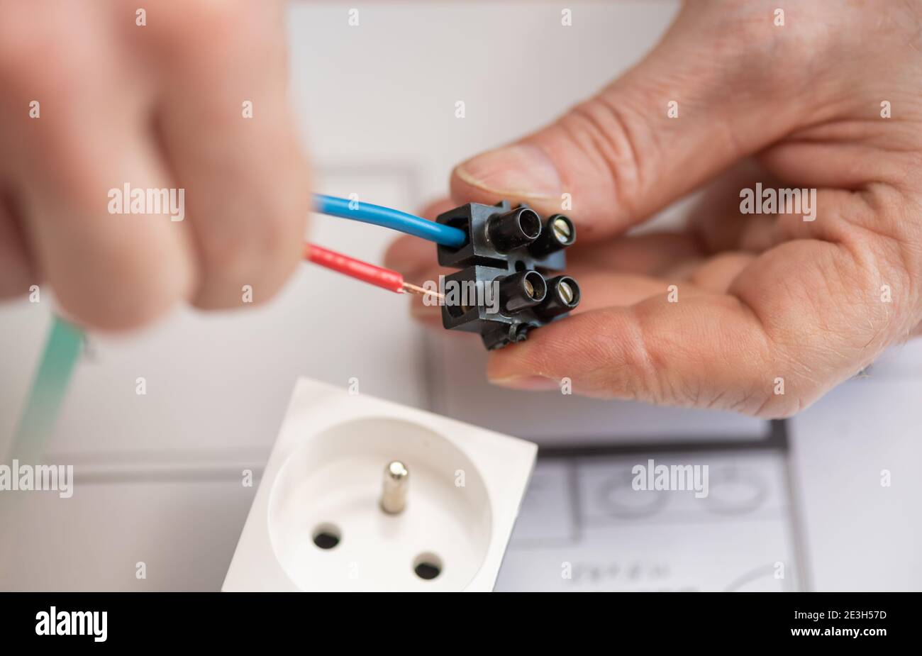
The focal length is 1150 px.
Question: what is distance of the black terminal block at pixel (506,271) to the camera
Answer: 19.4 cm

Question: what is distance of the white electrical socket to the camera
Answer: 20.2 cm

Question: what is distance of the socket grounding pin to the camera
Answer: 19.4 cm

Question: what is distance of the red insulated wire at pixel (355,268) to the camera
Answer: 18.0 cm

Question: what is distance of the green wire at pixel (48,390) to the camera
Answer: 21.3 cm

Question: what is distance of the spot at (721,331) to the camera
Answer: 20.3 cm

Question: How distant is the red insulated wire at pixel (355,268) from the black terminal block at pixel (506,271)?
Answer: 2.8 cm

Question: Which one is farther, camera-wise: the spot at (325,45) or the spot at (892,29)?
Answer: the spot at (325,45)

